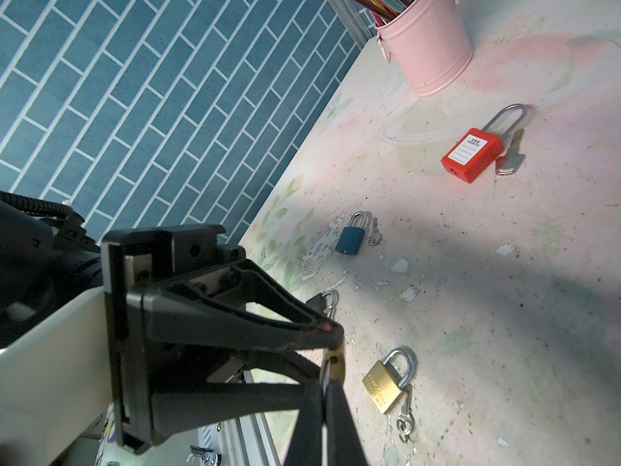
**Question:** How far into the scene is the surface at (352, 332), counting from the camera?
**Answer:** I'd estimate 29.9 centimeters.

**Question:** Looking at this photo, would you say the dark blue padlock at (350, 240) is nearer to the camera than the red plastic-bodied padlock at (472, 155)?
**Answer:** No.

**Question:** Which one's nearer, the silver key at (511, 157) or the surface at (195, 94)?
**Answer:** The silver key at (511, 157) sits closer.

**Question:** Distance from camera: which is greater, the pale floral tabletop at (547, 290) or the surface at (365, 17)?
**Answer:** The surface at (365, 17) is deeper.

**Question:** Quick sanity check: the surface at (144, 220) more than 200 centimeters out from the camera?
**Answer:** No.

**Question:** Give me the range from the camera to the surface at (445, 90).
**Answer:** The depth is 38.3 centimeters.

